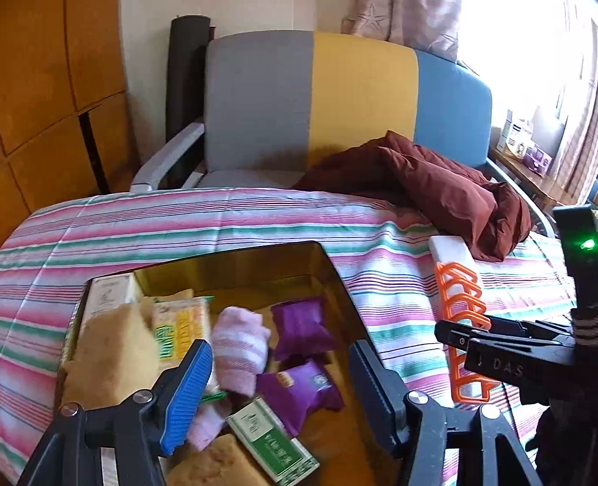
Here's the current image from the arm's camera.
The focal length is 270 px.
point (335, 293) camera depth = 25.1 centimetres.
distance point (469, 246) to point (111, 253) = 55.5 centimetres.
more distant of point (428, 228) / point (111, 253) = Point (428, 228).
point (265, 396) camera depth = 17.1 centimetres.
range to point (212, 248) = 34.3 centimetres.
